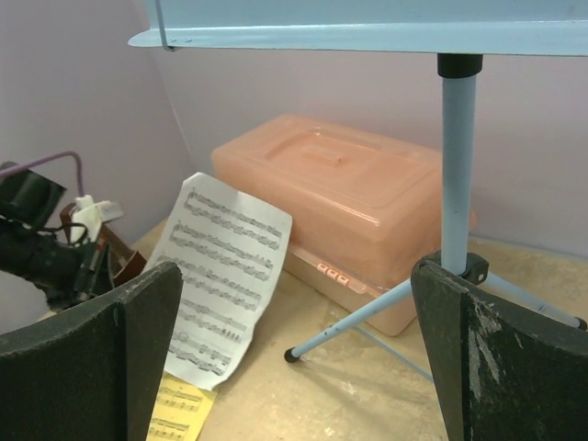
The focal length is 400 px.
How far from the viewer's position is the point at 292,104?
78.8cm

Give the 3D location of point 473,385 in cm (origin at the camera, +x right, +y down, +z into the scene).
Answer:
(4.5, 4.1, 9.7)

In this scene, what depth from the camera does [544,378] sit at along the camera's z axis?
0.069 meters

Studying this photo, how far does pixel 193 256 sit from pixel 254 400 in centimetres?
21.9

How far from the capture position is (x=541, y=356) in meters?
0.070

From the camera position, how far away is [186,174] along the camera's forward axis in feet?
3.524

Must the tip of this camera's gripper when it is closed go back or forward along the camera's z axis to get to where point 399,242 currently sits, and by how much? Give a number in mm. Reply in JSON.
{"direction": "forward", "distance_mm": 324}

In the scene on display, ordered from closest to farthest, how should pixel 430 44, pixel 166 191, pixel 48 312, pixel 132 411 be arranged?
1. pixel 132 411
2. pixel 430 44
3. pixel 48 312
4. pixel 166 191

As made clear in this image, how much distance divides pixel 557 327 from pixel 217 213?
0.529m

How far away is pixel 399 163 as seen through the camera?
55.1cm

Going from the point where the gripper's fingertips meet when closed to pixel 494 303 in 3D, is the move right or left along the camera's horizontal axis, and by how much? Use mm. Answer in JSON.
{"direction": "right", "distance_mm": 49}

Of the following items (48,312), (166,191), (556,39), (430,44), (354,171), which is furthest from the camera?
(166,191)

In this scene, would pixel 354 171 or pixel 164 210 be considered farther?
pixel 164 210

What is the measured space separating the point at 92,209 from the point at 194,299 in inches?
7.48

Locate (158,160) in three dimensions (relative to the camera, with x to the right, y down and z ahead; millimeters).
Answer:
(-337, -149, 998)

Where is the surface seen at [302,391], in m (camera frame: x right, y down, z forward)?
(0.012, 0.233, 0.537)

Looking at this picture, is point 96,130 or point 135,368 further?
point 96,130

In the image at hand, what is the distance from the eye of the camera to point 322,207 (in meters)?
0.521

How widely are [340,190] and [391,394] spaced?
0.273 m

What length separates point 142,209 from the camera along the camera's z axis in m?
0.985

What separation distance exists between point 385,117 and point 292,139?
0.542 ft

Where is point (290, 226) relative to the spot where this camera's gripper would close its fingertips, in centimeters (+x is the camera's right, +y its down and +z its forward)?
(-0.6, -0.9, 42.6)

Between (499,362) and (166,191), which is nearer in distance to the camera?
(499,362)

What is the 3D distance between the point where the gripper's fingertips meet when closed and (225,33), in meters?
0.156

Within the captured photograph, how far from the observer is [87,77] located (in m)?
0.825

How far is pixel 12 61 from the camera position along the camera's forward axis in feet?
2.343

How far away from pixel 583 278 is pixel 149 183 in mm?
906
